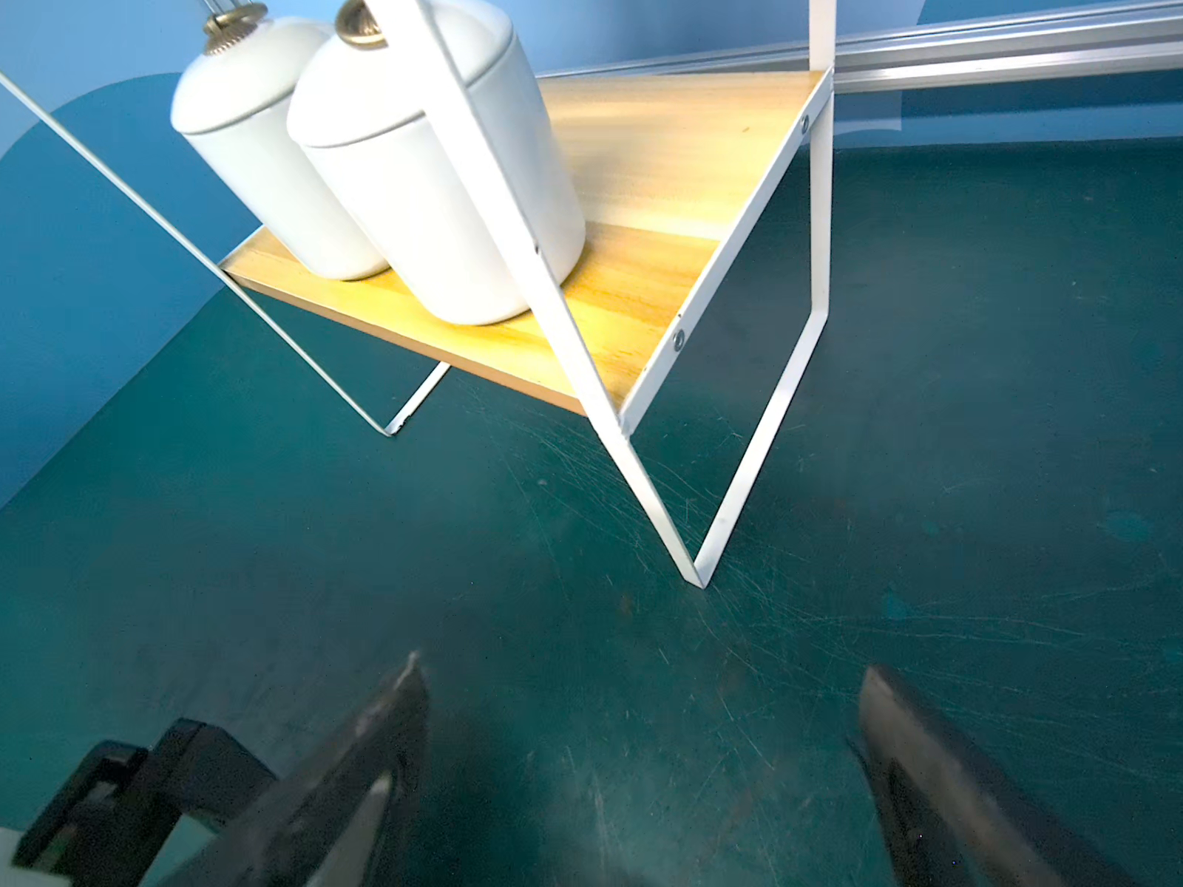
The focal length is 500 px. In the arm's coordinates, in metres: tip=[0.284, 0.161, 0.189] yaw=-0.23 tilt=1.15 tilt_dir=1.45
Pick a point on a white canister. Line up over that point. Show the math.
White canister: pixel (359, 124)
Spot straight below the gripper: (727, 791)
Offset right in the image ≈ -0.064 m
Offset up in the image ≈ 0.130 m
Image right, in the arm's axes = (cos(yaw), sin(yaw)) = (cos(-0.23), sin(-0.23)) = (0.974, -0.228)
Image up, in the arm's axes = (-sin(yaw), cos(yaw)) = (0.228, 0.974)
Move = offset right · image right + offset up · image up = -0.064 · (0.974, -0.228) + 0.130 · (0.228, 0.974) = (-0.033, 0.141) m
Target = tip + move = (0.284, 0.161) + (-0.033, 0.141) = (0.251, 0.302) m
Length of the move = √((-0.033)² + 0.141²) = 0.145 m
Already lined up (within 0.02 m)? 0.145 ≥ 0.02, so no
